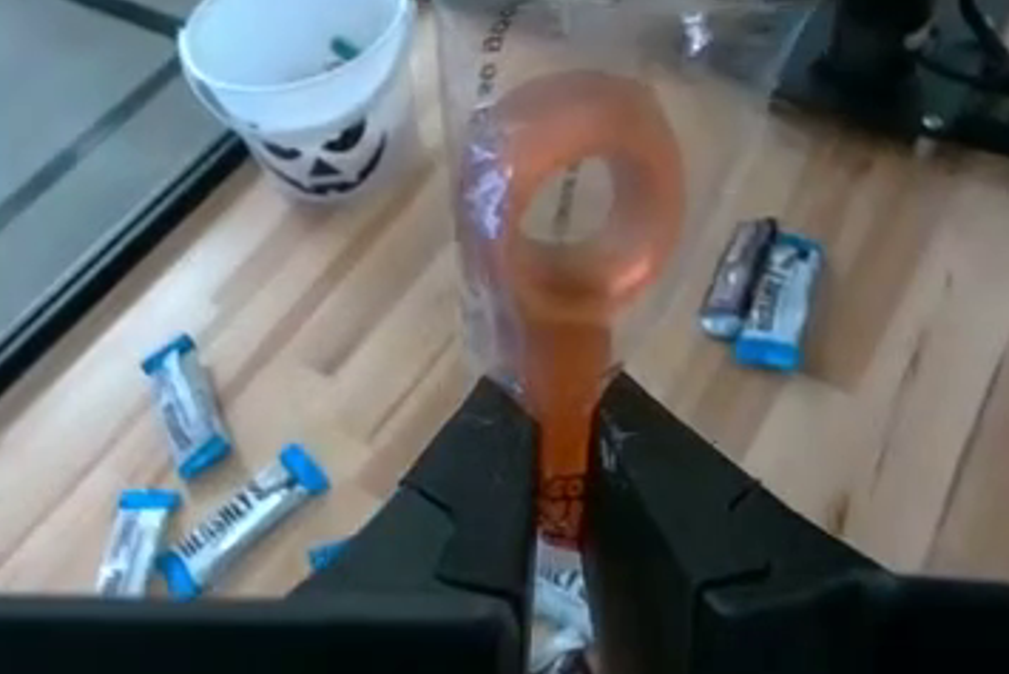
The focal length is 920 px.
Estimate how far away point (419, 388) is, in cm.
52.9
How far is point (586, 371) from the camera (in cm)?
9.6
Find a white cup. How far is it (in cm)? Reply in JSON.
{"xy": [314, 7], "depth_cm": 63.8}
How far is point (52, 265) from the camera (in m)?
1.90
